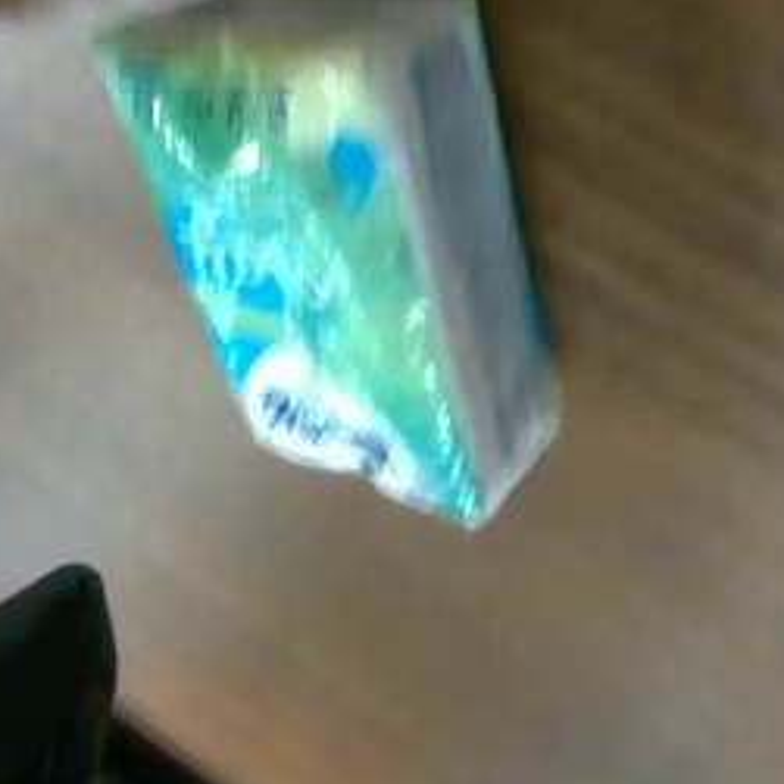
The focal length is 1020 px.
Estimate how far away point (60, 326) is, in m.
0.24
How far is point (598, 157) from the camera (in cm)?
14.0
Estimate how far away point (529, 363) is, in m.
0.15
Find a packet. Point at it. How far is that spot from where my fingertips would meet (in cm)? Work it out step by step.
Where the fingertips would meet: at (513, 626), depth ≈ 9.5 cm
Packet: at (307, 104), depth ≈ 11.8 cm
Forward = object depth - fingertip depth = 11.8 - 9.5 = 2.3 cm
Right of the fingertips ≈ -2.4 cm
Down from the fingertips ≈ -5.2 cm
Straight-line distance = sqrt(forward^2 + right^2 + down^2) = sqrt(2.3^2 + (-2.4)^2 + (-5.2)^2) = 6.2 cm
